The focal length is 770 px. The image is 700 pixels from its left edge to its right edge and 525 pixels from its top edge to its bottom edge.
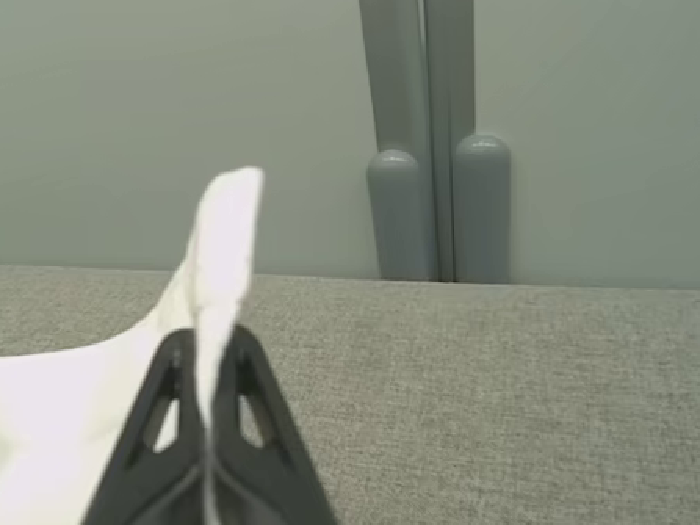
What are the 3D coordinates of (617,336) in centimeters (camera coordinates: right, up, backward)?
(8.3, -2.4, -26.7)

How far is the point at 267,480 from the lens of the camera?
0.247ft

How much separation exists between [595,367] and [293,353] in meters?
0.10

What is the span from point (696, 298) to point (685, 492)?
0.08m

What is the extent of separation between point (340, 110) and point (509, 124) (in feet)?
0.37

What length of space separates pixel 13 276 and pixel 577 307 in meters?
0.24

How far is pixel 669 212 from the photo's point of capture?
584 mm

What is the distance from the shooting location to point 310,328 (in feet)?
0.94

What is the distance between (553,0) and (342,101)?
145 mm

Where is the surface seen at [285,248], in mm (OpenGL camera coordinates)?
(-53, 12, -659)

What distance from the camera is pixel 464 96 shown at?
555 millimetres

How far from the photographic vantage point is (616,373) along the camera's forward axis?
0.25m

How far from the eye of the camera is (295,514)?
72 mm

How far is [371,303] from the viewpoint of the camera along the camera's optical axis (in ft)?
0.98

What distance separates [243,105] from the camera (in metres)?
0.58

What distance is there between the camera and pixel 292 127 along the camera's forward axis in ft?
1.91

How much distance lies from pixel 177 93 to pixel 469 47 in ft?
0.69

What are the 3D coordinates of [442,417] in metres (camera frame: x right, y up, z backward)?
(0.027, -0.047, -0.241)
